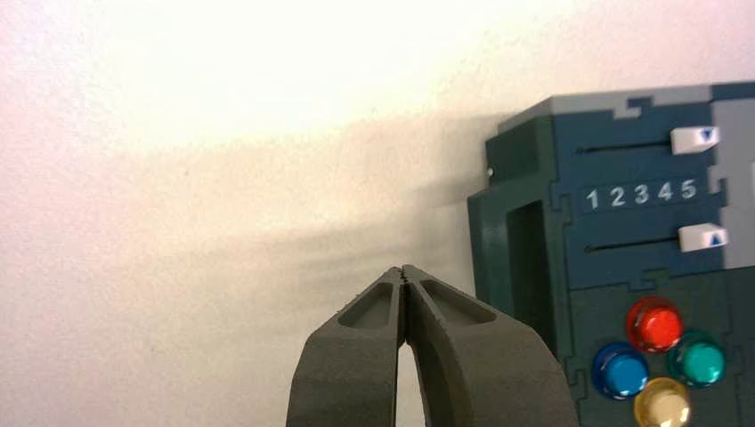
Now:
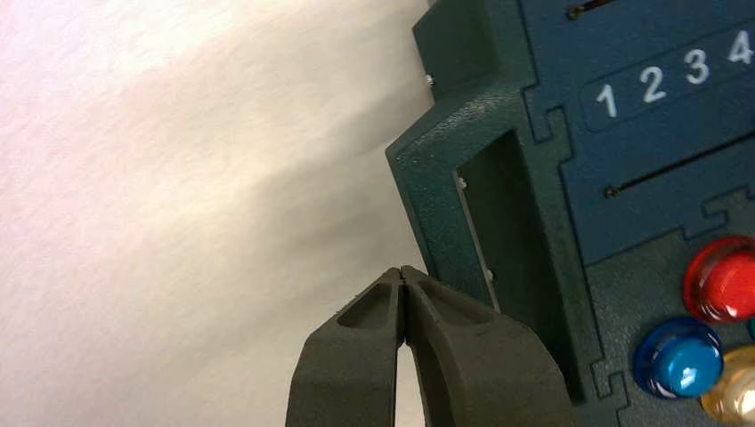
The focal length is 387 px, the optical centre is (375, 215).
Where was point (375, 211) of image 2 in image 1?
hidden
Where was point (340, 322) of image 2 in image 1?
on the gripper
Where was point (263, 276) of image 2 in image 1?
[463, 257]
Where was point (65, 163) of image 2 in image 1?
[376, 147]
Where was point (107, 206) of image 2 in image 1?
[387, 180]
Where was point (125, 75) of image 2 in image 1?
[429, 109]
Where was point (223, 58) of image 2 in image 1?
[486, 117]
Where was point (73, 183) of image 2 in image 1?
[375, 160]
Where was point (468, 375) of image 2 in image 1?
on the gripper
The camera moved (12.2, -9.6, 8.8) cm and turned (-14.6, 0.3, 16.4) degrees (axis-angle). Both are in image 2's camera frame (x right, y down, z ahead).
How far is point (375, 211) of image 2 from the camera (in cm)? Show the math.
In image 1: hidden, so can't triangulate
Depth ~ 21.0 cm
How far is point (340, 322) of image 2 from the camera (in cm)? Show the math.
In image 1: it moves with the camera, so can't triangulate
Depth ~ 9.1 cm
